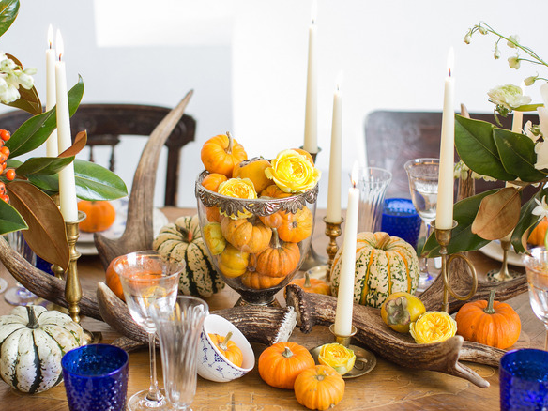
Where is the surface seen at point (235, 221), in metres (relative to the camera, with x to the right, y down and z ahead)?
(-0.06, 0.03, 1.07)

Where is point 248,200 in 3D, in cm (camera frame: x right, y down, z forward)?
(-4, -1, 106)

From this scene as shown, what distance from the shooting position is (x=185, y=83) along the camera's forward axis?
4.18 metres

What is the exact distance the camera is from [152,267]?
100 centimetres

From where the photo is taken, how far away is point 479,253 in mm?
1517

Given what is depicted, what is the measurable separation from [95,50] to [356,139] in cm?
162

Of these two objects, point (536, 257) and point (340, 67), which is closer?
point (536, 257)

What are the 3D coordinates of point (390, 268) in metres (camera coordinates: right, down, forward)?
(0.20, 0.11, 1.19)

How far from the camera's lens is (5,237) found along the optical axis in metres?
1.26

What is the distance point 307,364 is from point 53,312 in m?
0.38

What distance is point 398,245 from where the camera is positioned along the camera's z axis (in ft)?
4.04

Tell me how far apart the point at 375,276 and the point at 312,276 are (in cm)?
23

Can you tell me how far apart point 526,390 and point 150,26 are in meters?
3.72

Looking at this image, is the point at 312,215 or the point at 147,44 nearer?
the point at 312,215

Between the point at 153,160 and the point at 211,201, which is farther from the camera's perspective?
the point at 153,160

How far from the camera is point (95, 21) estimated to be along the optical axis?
156 inches

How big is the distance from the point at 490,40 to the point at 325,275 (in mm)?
2875

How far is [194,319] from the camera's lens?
823 mm

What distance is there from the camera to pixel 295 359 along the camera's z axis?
98cm

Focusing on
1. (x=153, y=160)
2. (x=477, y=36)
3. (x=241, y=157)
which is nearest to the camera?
(x=241, y=157)

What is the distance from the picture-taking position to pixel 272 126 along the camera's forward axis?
4.14m

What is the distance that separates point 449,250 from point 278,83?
3066mm

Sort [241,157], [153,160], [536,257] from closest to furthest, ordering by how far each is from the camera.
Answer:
[536,257] < [241,157] < [153,160]
